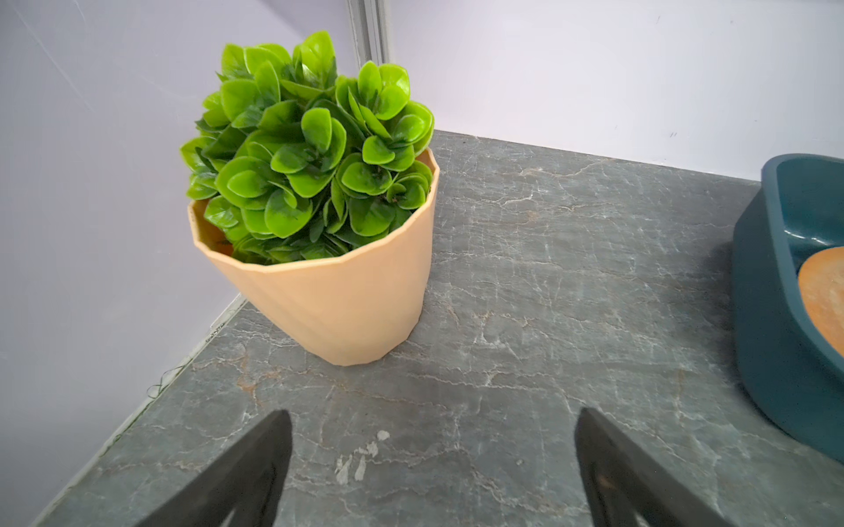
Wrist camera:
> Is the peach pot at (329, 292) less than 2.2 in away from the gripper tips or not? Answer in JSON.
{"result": false}
